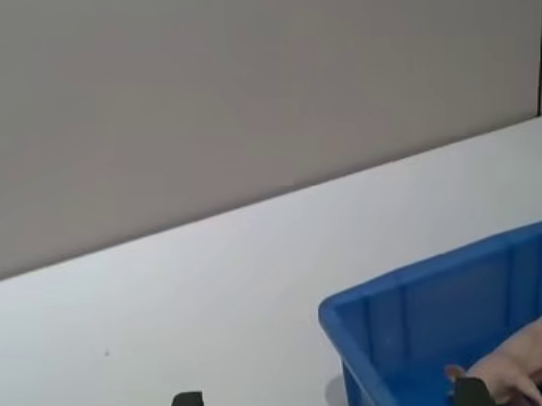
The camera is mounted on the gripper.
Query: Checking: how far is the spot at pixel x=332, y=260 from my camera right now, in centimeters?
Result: Somewhere near 48.7 cm.
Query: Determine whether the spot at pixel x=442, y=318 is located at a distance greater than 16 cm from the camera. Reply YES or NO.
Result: YES
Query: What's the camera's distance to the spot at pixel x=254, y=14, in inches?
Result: It's roughly 20.1 in from the lens.
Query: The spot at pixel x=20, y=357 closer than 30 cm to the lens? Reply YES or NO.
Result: NO
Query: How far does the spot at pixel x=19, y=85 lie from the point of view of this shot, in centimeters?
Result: I'd estimate 47.4 cm.
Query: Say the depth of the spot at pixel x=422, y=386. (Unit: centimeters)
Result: Depth: 35.3 cm.
